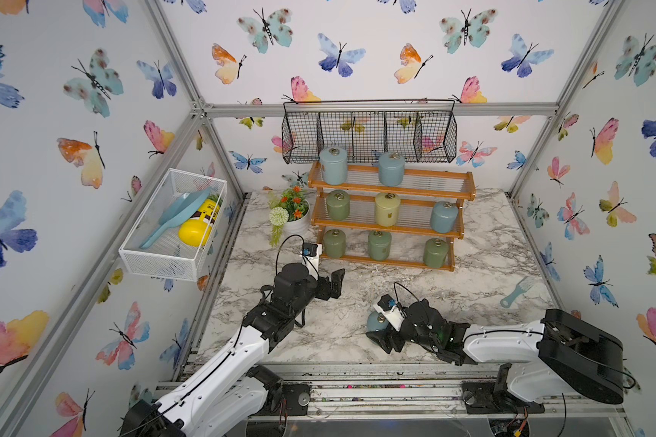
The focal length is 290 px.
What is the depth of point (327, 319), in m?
0.899
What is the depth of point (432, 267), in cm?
98.6
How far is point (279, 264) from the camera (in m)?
1.020
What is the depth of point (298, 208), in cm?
100.7
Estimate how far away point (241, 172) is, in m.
1.180
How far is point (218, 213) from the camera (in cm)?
76.6
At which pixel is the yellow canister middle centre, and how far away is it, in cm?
(387, 204), 88.1 cm
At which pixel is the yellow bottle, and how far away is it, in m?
(196, 231), 0.708 m
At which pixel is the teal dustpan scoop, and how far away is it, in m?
(181, 210), 0.687 m
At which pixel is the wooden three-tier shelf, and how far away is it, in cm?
(415, 223), 96.9 cm
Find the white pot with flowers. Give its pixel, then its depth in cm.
(291, 217), 101.1 cm
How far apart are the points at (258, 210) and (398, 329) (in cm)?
76.4
